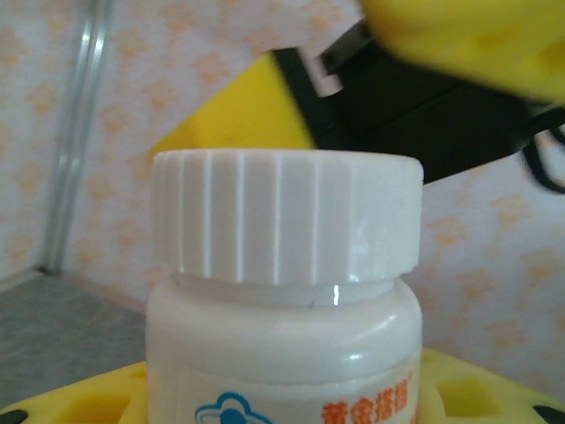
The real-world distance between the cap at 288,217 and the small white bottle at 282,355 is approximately 1.6 centimeters.
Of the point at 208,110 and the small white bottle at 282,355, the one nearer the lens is the small white bottle at 282,355.
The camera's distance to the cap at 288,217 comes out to 4.6 centimeters.
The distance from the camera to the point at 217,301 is 5.2 centimeters.
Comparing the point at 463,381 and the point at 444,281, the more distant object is the point at 444,281.
